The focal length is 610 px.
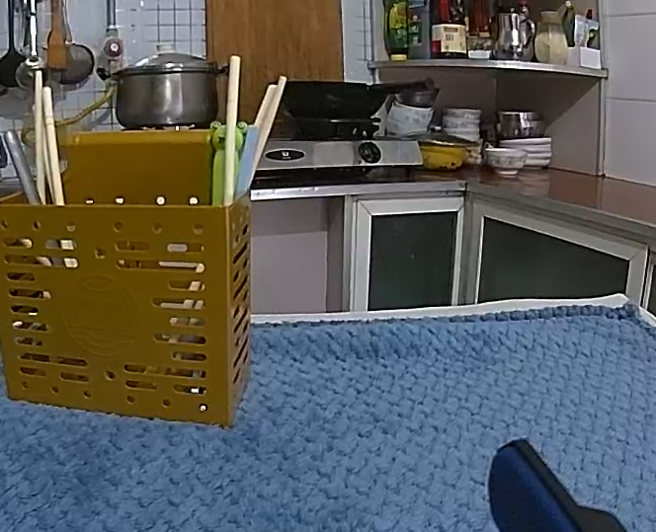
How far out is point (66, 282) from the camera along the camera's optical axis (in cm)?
31.8

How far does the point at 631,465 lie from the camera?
29.8 cm

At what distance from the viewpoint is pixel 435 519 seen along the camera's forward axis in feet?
0.850

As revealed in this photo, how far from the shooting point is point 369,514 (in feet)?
0.860

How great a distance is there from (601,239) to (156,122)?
0.944 m

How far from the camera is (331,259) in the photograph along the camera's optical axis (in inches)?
53.84

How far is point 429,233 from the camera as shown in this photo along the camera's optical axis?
1.402 m

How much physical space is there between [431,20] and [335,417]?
1.611m

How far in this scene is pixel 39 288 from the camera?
0.320m

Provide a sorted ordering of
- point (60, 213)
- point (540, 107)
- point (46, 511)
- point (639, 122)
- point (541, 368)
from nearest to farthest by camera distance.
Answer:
point (46, 511) < point (60, 213) < point (541, 368) < point (639, 122) < point (540, 107)

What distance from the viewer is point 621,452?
1.019 feet

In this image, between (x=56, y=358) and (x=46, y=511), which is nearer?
(x=46, y=511)

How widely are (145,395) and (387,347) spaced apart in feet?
0.601

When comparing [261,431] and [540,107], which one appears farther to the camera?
[540,107]

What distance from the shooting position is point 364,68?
185.1 centimetres

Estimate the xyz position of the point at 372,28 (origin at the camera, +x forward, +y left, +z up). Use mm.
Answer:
(1832, -159, 752)

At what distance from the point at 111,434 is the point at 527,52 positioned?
162.3 centimetres

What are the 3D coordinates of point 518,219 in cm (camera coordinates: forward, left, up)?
(125.9, -40.9, 9.8)

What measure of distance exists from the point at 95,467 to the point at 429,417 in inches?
7.60

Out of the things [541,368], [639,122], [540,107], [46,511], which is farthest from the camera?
[540,107]

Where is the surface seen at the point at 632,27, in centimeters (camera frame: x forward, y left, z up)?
(147.8, -88.6, 66.3)

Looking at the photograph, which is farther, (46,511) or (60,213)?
(60,213)

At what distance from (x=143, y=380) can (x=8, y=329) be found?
9.1 cm
